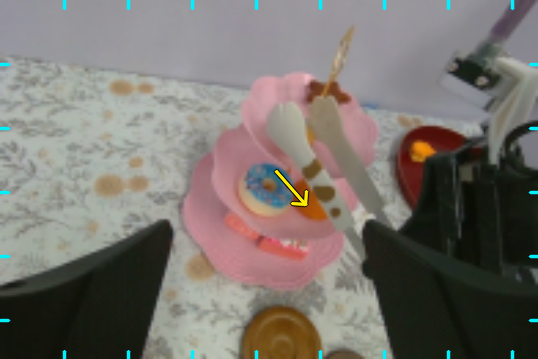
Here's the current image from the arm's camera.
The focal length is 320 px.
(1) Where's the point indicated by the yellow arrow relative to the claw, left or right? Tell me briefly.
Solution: Right, I think.
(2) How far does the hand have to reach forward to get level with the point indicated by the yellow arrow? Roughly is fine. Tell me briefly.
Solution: About 160 millimetres, forward only.
